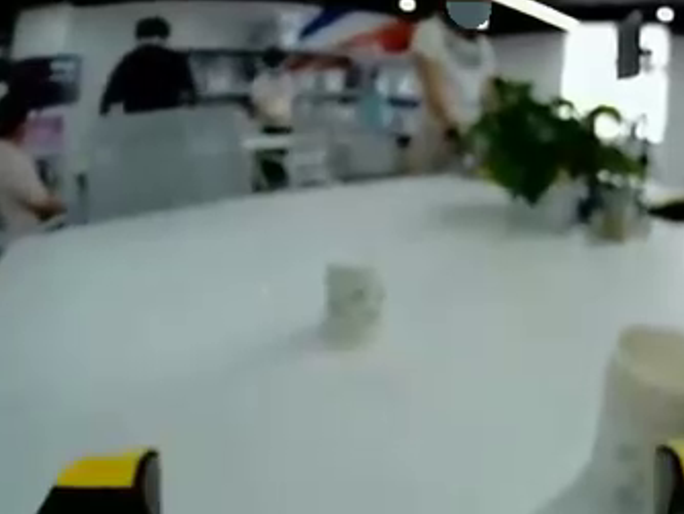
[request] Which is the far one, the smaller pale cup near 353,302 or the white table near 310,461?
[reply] the smaller pale cup
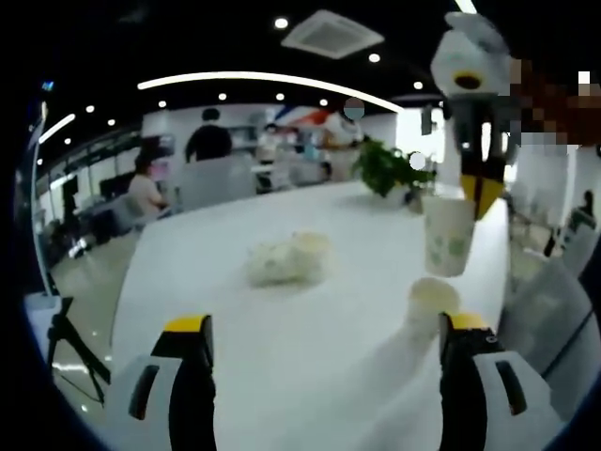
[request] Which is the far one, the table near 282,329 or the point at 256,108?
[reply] the point at 256,108
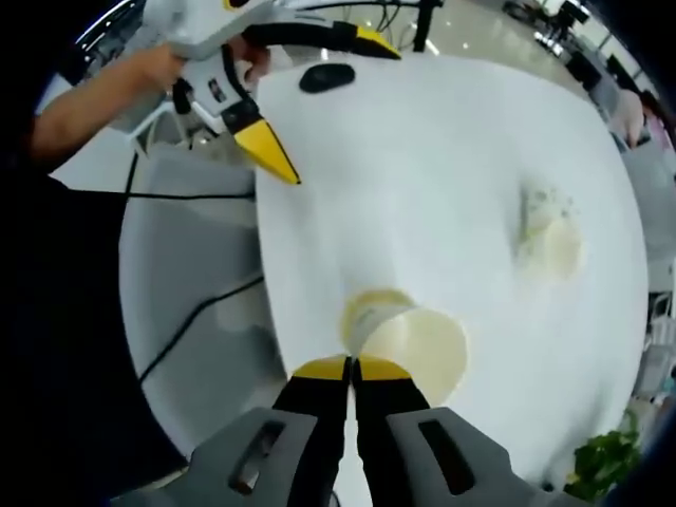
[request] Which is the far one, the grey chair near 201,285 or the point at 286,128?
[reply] the point at 286,128
